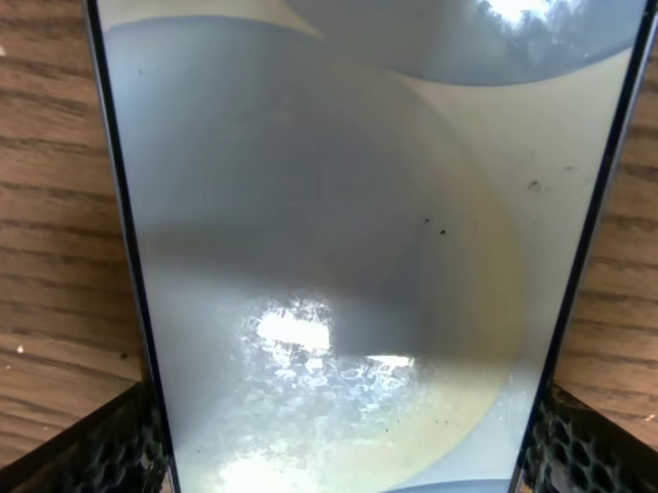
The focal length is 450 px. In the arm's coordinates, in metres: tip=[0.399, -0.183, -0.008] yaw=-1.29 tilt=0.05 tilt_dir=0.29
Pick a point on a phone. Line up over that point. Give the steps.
Phone: at (365, 144)
Spot straight below the gripper: (347, 405)
Error right in the image ≈ 0.002 m
Error up in the image ≈ 0.057 m
Image right, in the arm's axes = (cos(yaw), sin(yaw)) = (cos(-1.29), sin(-1.29)) = (0.277, -0.961)
Image up, in the arm's axes = (-sin(yaw), cos(yaw)) = (0.961, 0.277)
Move = error right × image right + error up × image up = 0.002 × (0.277, -0.961) + 0.057 × (0.961, 0.277) = (0.055, 0.014) m
Goal = tip + move = (0.399, -0.183) + (0.055, 0.014) = (0.454, -0.169) m
Distance to move = √(0.055² + 0.014²) = 0.057 m
Lined up to begin with (within 0.02 m)? 0.057 ≥ 0.02, so no
